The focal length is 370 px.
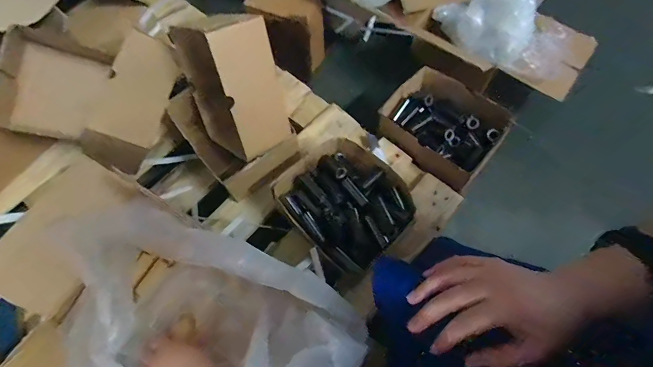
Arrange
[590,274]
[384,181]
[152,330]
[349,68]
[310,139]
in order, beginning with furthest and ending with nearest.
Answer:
[349,68], [310,139], [384,181], [152,330], [590,274]

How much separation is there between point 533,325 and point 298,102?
573mm

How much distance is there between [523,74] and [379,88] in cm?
34.1

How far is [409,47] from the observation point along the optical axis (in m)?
0.874

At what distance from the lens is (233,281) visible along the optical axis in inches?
21.80

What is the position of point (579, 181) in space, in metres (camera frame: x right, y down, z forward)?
(0.400, -0.004, 0.585)

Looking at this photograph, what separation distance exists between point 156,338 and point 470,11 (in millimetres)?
844

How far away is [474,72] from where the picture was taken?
2.650 feet

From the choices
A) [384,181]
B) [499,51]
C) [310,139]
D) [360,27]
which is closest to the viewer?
[384,181]

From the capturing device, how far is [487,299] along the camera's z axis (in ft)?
0.995

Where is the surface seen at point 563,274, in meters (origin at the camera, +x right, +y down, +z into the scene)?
(0.208, 0.080, 0.324)

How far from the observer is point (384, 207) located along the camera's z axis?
1.852ft

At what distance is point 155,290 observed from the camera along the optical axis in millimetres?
507

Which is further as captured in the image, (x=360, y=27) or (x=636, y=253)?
(x=360, y=27)

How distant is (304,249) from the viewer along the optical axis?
62.8 cm

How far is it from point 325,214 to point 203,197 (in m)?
0.221

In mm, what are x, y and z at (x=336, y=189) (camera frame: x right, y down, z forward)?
(16, 10, 591)

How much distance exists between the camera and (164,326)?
0.493 meters

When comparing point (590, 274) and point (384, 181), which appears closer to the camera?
point (590, 274)

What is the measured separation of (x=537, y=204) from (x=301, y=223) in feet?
1.278

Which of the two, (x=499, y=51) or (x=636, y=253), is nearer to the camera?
(x=636, y=253)

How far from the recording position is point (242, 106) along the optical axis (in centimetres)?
62.0

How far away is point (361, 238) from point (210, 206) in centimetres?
27.6
